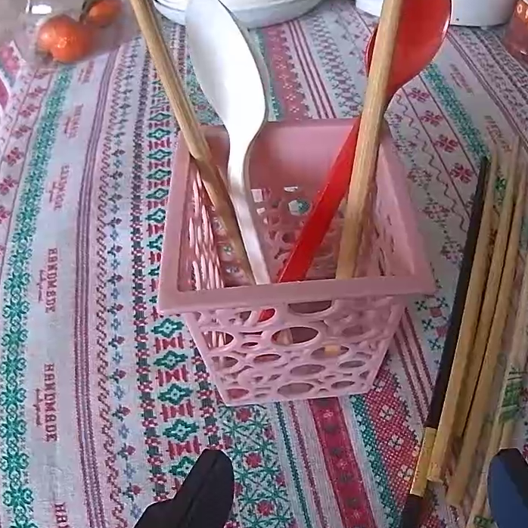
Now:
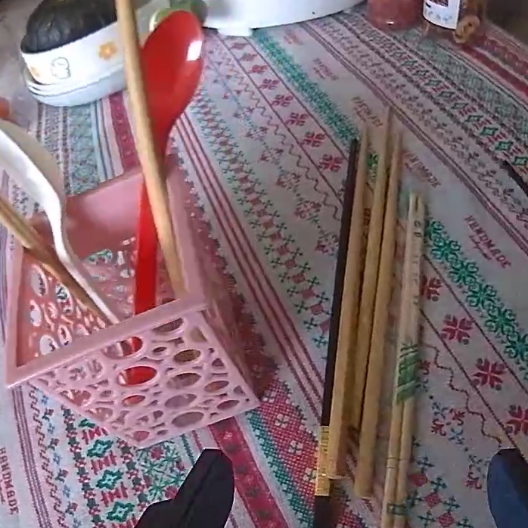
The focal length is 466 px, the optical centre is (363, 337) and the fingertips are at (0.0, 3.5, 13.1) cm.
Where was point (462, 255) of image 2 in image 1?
out of view
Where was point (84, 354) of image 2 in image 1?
[268, 302]
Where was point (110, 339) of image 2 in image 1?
[308, 295]
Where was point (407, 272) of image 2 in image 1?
[523, 302]
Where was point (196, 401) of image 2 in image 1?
[320, 373]
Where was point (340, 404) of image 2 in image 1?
[452, 411]
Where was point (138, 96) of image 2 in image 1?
[386, 48]
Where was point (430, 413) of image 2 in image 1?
[522, 438]
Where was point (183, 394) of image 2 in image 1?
[315, 364]
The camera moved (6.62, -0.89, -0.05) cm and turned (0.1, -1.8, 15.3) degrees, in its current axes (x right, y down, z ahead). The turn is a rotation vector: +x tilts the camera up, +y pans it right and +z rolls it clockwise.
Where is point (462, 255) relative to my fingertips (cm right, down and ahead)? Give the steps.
Match in image 1: out of view, so can't triangulate
Estimated depth ≈ 26.1 cm
Right of the camera ≈ 5.7 cm
Down from the camera ≈ -4.7 cm
From the fingertips = (right, down, depth) - fingertips = (5.7, -4.7, 26.1) - (0.0, 3.5, 13.1) = (5.7, -8.2, 13.0) cm
Would the fingertips close on that exact spot? no
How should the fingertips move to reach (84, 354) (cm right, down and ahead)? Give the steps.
Match in image 1: (268, 302)
Lens distortion: too large to triangulate
Estimated depth ≈ 12.7 cm
Right of the camera ≈ -8.7 cm
Down from the camera ≈ 0.5 cm
From the fingertips = (right, down, depth) - fingertips = (-8.7, 0.5, 12.7) - (0.0, 3.5, 13.1) = (-8.7, -3.0, -0.4) cm
Would the fingertips close on that exact spot? no
